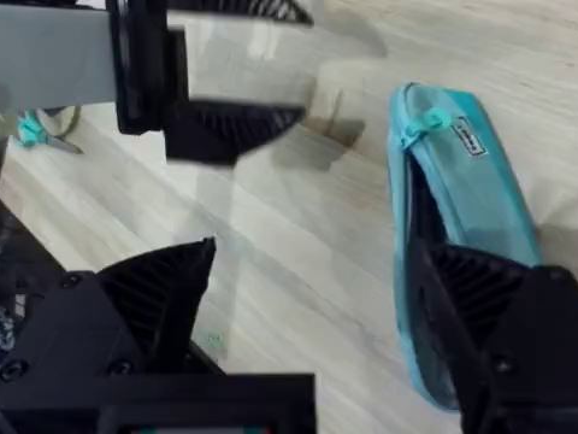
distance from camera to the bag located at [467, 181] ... 0.274m
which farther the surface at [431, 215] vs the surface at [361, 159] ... The surface at [361, 159]
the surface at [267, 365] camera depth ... 0.468m
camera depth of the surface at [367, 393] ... 0.403m
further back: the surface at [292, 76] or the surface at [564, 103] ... The surface at [292, 76]
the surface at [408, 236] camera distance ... 0.274m
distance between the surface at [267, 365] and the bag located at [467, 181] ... 0.297m
